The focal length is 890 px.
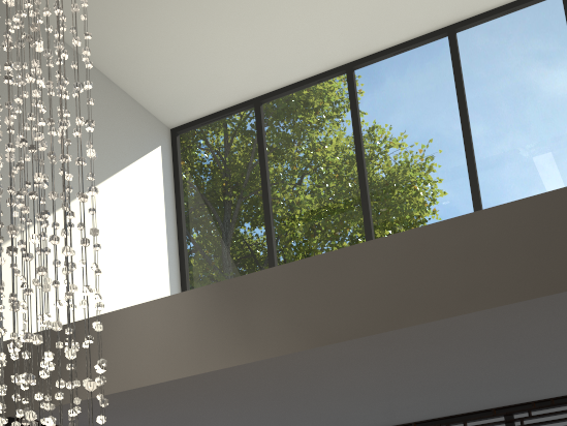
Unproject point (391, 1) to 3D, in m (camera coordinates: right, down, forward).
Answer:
(0.81, -1.55, 7.34)

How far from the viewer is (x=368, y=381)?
5.30 m

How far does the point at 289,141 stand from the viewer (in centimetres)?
799

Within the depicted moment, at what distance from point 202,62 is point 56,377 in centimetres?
338

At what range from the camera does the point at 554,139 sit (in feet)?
22.8

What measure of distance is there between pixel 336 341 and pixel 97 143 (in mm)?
3504

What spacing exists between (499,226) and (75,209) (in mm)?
3508

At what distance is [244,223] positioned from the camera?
790 centimetres

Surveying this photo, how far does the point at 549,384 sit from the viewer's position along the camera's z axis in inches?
228

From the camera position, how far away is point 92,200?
23.0 ft

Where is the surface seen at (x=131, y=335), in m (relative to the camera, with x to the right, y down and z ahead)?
(-0.88, 0.70, 5.12)

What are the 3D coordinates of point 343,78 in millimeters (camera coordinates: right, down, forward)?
(495, -1093, 7980)

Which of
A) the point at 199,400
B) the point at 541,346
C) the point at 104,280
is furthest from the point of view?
the point at 104,280

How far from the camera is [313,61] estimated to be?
791 centimetres

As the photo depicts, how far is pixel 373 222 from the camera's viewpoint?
736 cm

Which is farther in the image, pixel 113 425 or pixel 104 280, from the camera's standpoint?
pixel 104 280

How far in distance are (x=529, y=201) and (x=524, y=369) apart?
1422 millimetres

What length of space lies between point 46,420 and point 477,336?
2.29m

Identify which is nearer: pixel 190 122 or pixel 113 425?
pixel 113 425

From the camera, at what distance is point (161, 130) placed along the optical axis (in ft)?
27.6

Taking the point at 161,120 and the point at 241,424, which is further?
the point at 161,120

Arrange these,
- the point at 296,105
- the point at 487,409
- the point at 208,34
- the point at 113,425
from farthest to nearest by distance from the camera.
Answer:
the point at 296,105 → the point at 208,34 → the point at 487,409 → the point at 113,425

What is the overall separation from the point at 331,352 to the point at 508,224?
109cm
